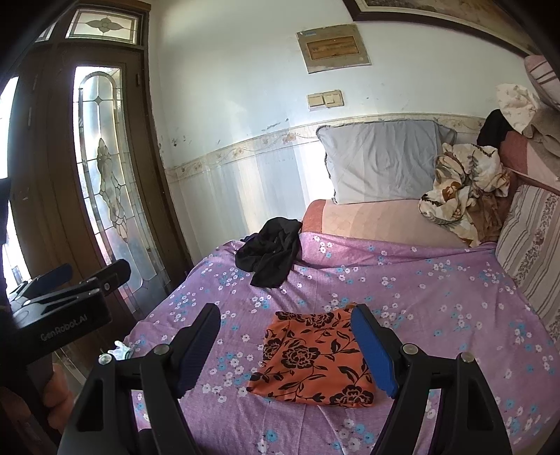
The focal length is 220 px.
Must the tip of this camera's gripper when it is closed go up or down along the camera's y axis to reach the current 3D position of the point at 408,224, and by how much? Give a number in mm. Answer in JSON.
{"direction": "up", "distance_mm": 121}

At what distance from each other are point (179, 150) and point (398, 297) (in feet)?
4.69

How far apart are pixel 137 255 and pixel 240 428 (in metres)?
1.06

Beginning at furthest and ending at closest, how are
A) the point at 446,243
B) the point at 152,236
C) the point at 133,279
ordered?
the point at 152,236 > the point at 133,279 > the point at 446,243

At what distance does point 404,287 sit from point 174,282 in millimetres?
1273

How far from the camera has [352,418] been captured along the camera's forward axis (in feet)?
0.91

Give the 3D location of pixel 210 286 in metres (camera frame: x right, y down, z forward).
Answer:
(-0.301, 0.165, 0.846)

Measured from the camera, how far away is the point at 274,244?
94.3 centimetres

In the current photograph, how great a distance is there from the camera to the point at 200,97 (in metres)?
1.00

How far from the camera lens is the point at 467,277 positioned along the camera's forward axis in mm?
522

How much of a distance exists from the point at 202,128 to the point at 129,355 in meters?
1.22

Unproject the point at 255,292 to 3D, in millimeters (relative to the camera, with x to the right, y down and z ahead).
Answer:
(-101, 166, 752)

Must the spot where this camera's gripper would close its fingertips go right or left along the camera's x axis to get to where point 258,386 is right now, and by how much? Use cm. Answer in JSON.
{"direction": "left", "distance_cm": 4.6}

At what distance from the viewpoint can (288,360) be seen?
0.40 m

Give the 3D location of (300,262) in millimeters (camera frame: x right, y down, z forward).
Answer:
(67, 65, 875)

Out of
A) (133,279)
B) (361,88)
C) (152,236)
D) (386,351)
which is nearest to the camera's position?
(386,351)

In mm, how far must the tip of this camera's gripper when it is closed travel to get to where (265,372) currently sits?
315

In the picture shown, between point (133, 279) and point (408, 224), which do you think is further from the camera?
point (133, 279)

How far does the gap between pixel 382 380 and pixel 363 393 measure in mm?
310

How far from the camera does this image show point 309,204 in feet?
3.61

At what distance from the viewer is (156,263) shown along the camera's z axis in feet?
3.71

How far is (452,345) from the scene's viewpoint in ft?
1.14

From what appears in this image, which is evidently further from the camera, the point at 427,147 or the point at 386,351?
the point at 427,147

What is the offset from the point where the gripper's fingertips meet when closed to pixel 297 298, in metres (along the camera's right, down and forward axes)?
(0.044, 0.131, 0.551)

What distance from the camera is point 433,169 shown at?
73.1 cm

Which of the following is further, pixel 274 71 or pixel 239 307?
pixel 274 71

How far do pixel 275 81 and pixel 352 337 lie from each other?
1165mm
